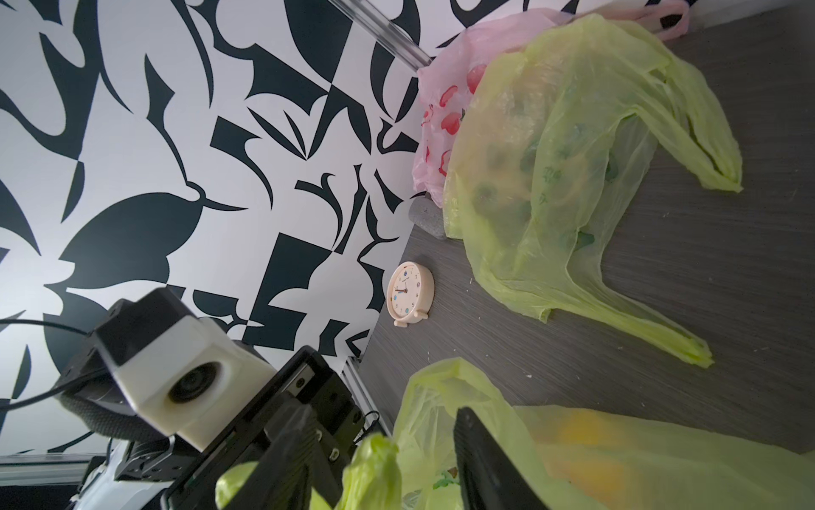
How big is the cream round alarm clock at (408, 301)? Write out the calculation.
Physical size ≈ 13.0 cm
Edges: (405, 326), (415, 263)
Apparent size = √((415 − 405)² + (326 − 263)²) = 64 px
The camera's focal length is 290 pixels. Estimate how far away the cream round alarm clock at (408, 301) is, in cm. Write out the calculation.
Depth = focal length × physical size / apparent size = 290 × 13.0 / 64 = 58.9 cm
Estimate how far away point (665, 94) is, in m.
0.32
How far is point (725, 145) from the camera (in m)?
0.27
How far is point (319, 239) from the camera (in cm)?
69.4
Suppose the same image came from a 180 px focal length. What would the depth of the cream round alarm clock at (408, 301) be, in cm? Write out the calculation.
Depth = focal length × physical size / apparent size = 180 × 13.0 / 64 = 36.6 cm
